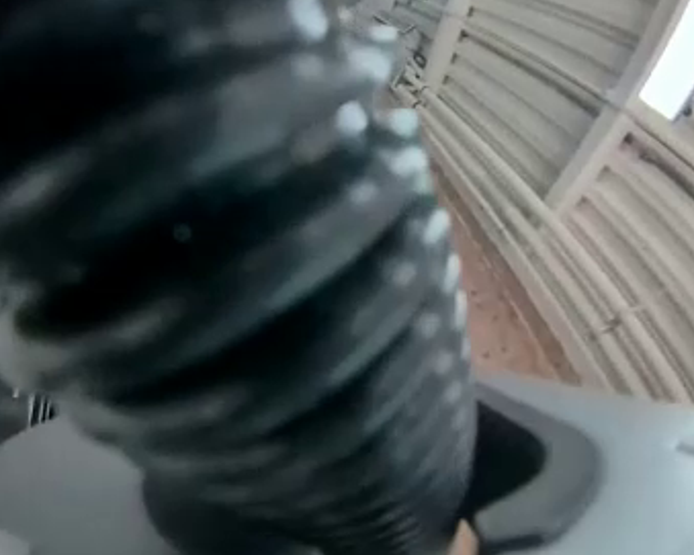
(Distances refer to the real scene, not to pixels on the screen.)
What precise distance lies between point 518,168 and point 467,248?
798mm

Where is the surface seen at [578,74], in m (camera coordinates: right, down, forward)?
(1.441, -1.183, 1.330)

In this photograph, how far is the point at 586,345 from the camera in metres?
1.350

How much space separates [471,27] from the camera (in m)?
2.070

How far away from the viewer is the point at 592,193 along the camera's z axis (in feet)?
4.866

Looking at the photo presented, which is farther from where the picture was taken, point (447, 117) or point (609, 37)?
point (447, 117)

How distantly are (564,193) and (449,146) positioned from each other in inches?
37.98

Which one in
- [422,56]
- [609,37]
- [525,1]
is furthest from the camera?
[422,56]

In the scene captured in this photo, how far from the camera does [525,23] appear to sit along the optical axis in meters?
1.560

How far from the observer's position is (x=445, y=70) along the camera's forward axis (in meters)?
2.539

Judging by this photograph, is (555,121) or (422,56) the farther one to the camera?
(422,56)

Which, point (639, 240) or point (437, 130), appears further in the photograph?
point (437, 130)

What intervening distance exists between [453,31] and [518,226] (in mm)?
2090

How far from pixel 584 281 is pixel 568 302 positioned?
14.2 centimetres

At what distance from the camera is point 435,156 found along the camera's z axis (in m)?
2.383

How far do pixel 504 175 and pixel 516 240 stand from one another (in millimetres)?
415

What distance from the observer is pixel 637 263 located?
129.7 centimetres

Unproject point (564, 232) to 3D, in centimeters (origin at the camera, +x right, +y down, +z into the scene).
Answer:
(112.5, -19.1, 138.2)

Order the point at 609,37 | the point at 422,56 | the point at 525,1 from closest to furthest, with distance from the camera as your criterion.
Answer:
the point at 609,37 < the point at 525,1 < the point at 422,56

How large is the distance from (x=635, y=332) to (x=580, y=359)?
38.2cm

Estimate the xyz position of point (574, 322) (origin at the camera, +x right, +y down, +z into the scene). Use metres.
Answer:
(1.166, 0.284, 1.403)

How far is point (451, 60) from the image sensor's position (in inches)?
96.30

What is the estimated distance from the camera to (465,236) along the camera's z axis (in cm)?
190.9
